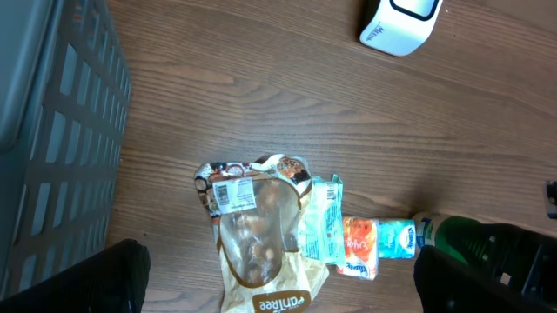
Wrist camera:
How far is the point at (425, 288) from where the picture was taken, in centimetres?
9.0 centimetres
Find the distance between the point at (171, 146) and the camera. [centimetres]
35.7 centimetres
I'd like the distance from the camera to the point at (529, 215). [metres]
0.500 metres
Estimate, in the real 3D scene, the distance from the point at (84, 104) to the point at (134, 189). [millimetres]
181 millimetres
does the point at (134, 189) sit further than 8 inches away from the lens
Yes
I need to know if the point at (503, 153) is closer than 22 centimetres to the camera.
No
